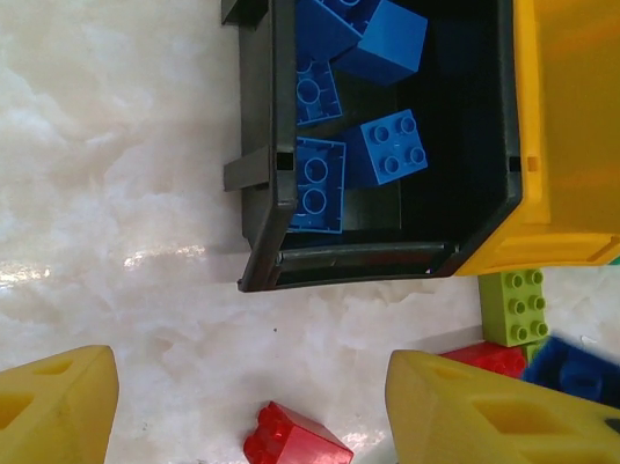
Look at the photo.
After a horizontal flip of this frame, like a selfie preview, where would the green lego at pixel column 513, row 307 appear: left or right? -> left
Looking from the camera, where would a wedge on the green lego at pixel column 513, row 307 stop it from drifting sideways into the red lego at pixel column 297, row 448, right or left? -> left
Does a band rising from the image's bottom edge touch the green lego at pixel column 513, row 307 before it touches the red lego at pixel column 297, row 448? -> no
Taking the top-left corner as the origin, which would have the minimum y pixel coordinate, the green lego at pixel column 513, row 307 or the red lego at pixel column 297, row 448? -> the green lego
